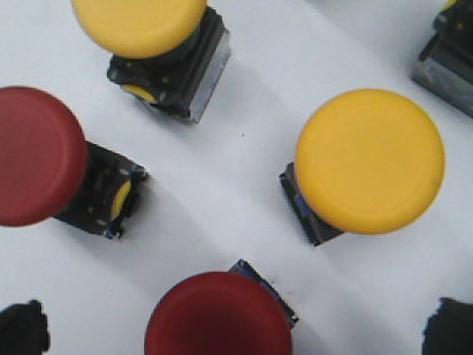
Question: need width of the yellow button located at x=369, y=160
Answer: around 3.8 cm

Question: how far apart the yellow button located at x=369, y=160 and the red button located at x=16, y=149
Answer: around 9.3 cm

